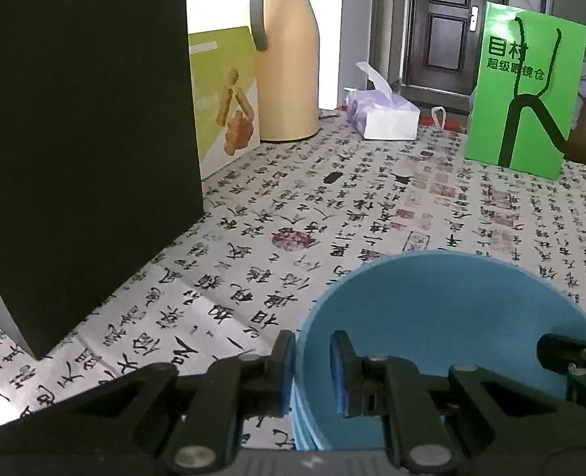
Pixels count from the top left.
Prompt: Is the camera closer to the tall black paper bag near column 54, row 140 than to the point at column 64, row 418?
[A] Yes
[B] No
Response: B

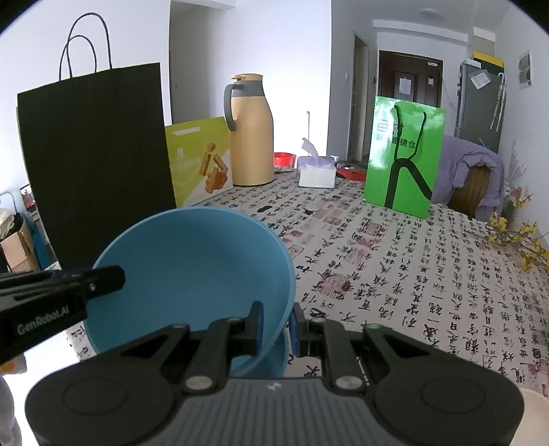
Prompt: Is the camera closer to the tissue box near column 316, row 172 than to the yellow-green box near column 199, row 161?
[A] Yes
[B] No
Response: B

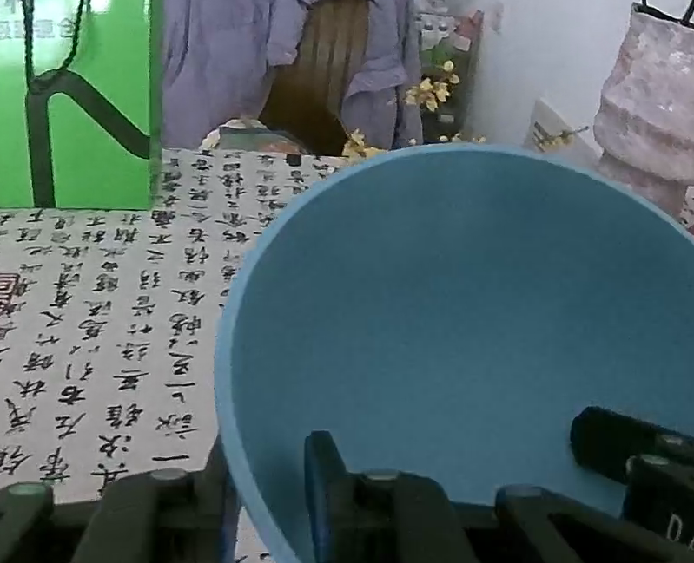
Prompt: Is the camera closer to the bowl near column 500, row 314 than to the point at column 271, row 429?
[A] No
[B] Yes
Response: A

